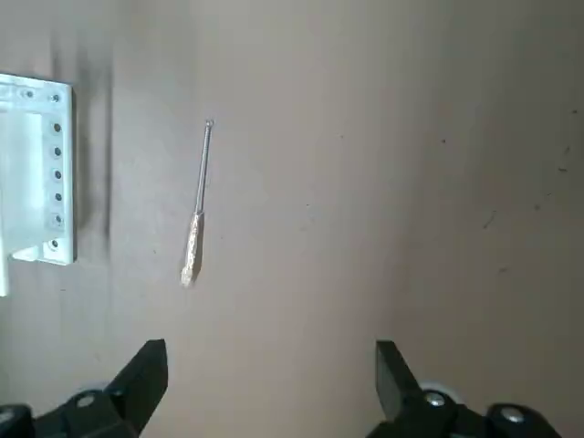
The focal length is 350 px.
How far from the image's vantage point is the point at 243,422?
1.563ft

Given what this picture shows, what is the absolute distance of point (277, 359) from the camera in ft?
1.462

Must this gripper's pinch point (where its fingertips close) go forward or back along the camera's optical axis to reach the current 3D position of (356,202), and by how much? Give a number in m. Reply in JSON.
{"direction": "forward", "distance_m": 0.230}

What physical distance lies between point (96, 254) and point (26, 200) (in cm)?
9.7

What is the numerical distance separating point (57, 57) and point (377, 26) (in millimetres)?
350

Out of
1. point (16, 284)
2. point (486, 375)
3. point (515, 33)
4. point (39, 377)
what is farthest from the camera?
point (39, 377)

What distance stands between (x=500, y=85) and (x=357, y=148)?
14.8cm

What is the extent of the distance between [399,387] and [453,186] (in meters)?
0.307

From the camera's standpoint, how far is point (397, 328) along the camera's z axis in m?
0.414

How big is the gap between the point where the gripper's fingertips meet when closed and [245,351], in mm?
319

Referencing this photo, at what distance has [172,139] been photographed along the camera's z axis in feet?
1.304

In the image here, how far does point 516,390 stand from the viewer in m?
0.412

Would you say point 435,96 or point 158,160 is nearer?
point 435,96

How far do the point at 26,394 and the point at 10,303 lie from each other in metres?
0.147

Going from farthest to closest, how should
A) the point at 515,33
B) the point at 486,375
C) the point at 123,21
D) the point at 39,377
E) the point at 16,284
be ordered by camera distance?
the point at 39,377
the point at 16,284
the point at 486,375
the point at 123,21
the point at 515,33

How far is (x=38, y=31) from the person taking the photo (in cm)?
38.9

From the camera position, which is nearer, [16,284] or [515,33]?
[515,33]

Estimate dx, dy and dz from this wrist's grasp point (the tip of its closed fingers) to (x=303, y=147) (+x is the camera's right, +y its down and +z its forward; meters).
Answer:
(0.019, -0.133, 0.224)

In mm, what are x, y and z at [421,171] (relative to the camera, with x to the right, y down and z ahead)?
(134, -52, 368)

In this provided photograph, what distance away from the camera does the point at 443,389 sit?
0.424 m

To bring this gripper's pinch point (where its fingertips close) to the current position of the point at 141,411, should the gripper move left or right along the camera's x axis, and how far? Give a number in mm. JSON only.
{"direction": "left", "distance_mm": 42}

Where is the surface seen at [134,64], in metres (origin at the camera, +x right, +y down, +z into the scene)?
(-0.173, -0.171, 0.383)

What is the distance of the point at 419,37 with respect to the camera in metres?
0.340

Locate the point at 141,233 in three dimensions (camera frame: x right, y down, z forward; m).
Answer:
(-0.185, 0.015, 0.431)

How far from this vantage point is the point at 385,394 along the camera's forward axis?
4.89 inches

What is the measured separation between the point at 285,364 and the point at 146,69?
383 mm

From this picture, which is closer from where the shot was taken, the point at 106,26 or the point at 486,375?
the point at 106,26
